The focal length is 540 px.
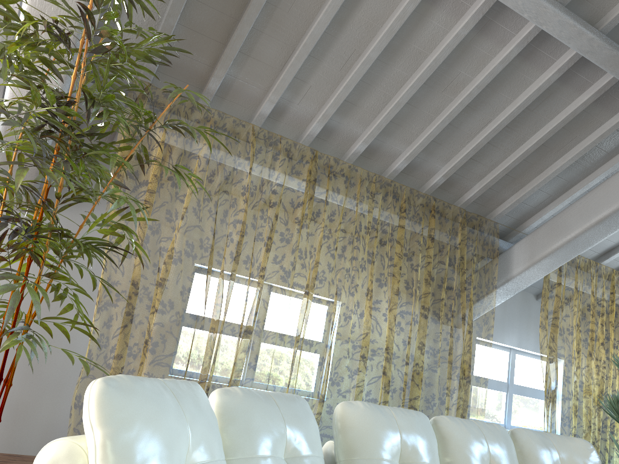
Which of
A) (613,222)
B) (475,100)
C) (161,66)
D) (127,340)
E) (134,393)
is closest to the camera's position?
(134,393)

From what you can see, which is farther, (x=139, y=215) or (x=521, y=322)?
(x=139, y=215)

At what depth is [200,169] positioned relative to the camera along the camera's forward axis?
9789 millimetres

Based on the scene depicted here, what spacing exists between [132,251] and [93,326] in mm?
7528

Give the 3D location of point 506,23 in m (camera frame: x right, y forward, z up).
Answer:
(1.33, 3.61, 1.41)

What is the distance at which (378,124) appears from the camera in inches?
164

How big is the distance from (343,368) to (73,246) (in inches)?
287

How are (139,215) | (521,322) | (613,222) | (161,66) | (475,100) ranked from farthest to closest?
(139,215) → (521,322) → (613,222) → (475,100) → (161,66)

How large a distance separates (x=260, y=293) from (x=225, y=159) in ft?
16.1

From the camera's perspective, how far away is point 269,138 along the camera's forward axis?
9933 millimetres

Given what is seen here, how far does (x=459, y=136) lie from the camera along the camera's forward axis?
14.4ft

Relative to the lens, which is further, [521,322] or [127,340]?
[127,340]

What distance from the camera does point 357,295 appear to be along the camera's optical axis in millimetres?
9033

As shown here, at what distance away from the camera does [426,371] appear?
9.08 metres

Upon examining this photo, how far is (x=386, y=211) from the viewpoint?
970cm

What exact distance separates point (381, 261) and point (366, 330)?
4.03 m

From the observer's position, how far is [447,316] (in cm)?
989

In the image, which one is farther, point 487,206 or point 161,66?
point 487,206

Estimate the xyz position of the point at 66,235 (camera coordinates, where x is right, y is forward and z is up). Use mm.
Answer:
(-974, 2151, -16)

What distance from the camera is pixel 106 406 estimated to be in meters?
1.12

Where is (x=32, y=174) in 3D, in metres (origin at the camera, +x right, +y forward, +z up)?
(-1.89, 3.65, 0.39)

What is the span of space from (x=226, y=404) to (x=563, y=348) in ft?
35.6

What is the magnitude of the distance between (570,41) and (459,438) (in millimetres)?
2661
